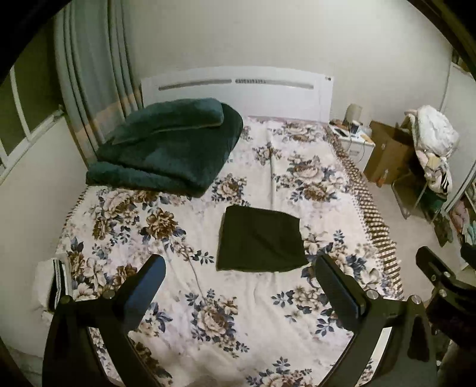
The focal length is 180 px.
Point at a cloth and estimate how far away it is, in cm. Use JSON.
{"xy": [260, 241], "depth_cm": 67.4}
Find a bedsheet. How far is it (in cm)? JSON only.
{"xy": [238, 321], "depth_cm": 49.5}
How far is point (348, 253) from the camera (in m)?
0.629
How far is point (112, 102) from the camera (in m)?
1.083
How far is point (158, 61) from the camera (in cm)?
118.2
